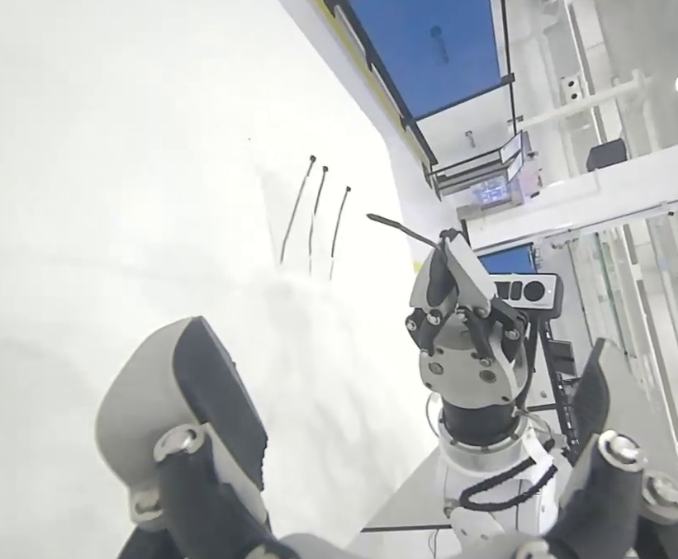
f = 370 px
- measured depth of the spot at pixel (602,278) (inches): 146.8
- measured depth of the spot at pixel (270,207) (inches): 13.8
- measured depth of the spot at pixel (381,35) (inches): 92.1
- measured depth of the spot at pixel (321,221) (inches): 17.2
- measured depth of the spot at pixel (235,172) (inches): 12.5
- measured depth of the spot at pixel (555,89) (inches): 139.3
